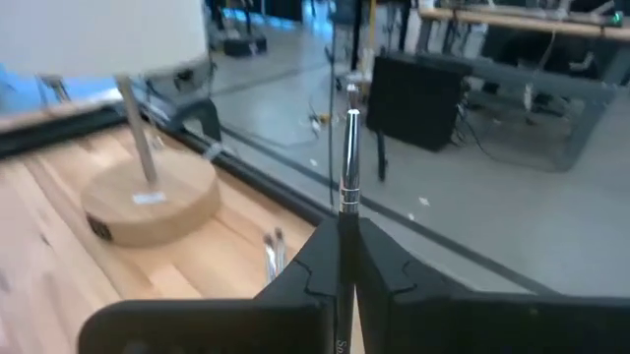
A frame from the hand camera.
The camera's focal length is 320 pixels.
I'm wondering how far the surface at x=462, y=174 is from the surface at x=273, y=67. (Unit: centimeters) 267.9 cm
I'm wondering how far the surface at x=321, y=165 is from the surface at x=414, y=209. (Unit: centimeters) 68.6 cm
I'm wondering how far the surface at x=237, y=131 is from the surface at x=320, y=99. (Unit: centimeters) 95.6 cm
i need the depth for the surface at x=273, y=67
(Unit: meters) 3.857 m
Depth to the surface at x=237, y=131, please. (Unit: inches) 98.1 in
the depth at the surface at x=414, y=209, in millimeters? 1728 mm
